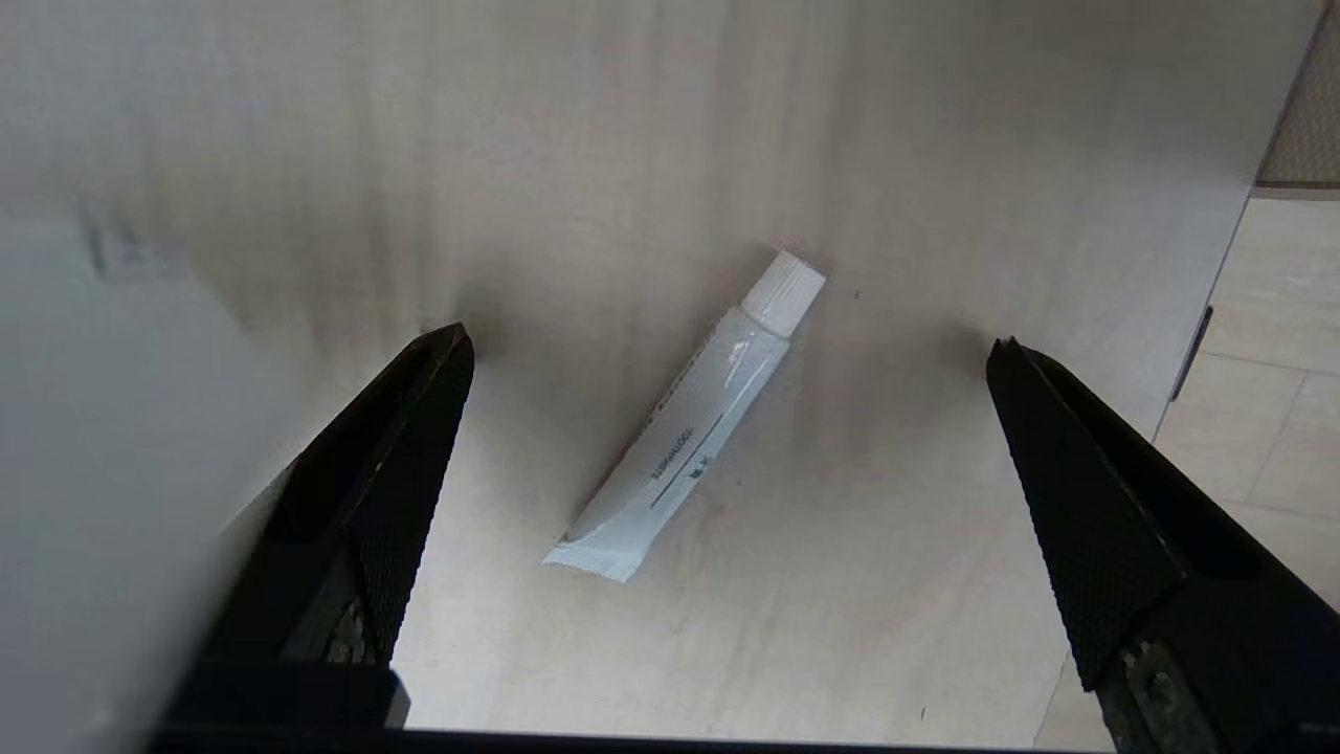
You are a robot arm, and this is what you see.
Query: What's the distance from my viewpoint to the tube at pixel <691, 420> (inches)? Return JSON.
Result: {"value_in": 5.1}
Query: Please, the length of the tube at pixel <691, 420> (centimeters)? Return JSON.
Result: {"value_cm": 7.8}
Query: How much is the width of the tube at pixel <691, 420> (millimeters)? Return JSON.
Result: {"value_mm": 15}
